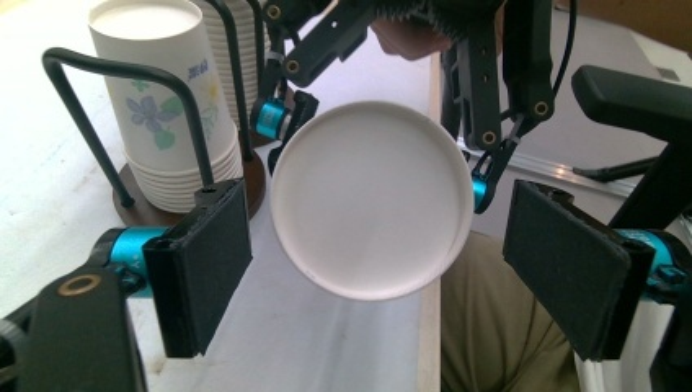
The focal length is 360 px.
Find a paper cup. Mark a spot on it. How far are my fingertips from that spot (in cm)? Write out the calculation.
Where the fingertips would meet: pixel (376, 219), depth ≈ 11.4 cm
Paper cup: pixel (372, 190), depth ≈ 13.1 cm
Forward = object depth - fingertip depth = 13.1 - 11.4 = 1.7 cm
Right of the fingertips ≈ 0.0 cm
Down from the fingertips ≈ -1.0 cm
Total distance = √(forward² + right² + down²) = √(1.7² + 0.0² + (-1.0)²) = 2.0 cm
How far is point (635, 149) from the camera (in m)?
1.329
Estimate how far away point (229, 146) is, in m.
0.234
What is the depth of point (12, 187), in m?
0.259
